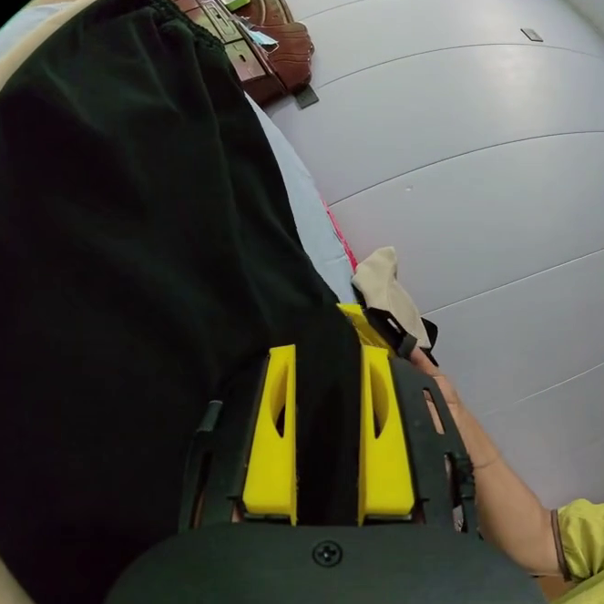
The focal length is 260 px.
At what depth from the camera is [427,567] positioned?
29mm

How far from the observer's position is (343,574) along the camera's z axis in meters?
0.031

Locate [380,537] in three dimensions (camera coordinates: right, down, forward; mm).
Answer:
(16, 49, 37)

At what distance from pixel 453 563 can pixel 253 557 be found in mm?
44

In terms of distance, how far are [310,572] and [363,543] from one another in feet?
0.043

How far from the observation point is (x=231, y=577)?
1.24 inches

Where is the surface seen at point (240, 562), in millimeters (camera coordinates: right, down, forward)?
(-15, 53, 35)

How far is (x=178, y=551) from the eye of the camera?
0.119 feet

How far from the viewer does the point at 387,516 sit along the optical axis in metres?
0.049

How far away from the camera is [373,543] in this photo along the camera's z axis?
3.7cm

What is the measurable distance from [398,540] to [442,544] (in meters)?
0.011

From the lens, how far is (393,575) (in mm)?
29

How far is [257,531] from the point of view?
0.041 meters

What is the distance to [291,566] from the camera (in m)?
0.034

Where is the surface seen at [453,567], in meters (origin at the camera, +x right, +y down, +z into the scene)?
(0.031, 0.055, 0.028)
